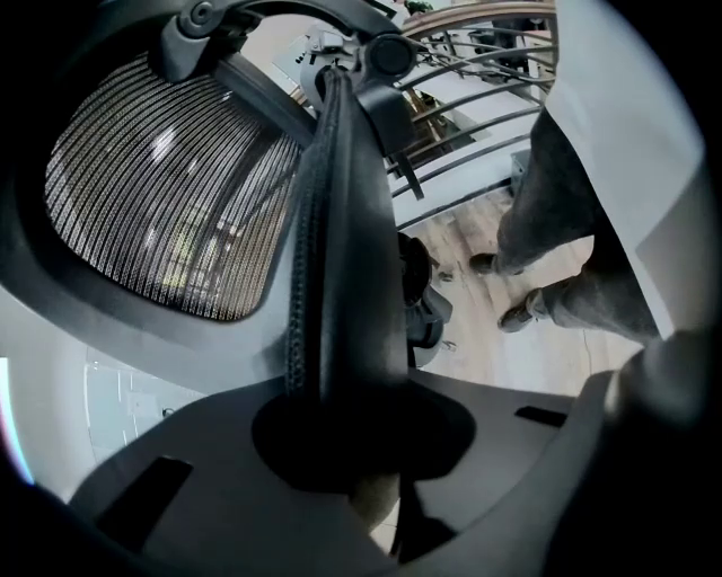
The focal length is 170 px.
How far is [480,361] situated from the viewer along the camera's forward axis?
76.8cm

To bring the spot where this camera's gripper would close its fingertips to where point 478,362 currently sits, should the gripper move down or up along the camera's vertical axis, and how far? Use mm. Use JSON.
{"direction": "down", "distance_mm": 366}

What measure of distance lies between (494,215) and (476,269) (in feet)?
1.28

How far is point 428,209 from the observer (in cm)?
107.7

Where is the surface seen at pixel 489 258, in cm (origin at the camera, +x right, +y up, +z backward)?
(68.9, 14.5, -77.4)

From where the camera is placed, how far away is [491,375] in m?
0.71

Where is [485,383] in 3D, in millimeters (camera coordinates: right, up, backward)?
(679, -530, -718)

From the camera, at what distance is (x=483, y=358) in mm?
762

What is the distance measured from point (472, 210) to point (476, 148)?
0.44 meters

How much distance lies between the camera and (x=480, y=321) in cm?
81.9

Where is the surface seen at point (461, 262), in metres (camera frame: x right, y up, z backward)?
(0.620, 0.144, -0.935)

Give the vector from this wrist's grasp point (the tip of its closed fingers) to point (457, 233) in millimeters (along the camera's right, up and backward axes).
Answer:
(617, 386, -865)

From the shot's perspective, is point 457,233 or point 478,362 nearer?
point 478,362

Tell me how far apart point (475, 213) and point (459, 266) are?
0.38 meters

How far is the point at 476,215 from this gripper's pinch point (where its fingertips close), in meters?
1.21

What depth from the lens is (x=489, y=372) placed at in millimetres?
724

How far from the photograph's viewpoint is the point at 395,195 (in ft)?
3.47

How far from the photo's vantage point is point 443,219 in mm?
1039

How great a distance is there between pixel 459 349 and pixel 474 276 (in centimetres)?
43.1

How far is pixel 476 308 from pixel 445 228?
1.799 feet

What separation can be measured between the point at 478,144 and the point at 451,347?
1336 mm

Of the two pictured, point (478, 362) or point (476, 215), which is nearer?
point (478, 362)

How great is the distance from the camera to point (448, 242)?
99.9cm
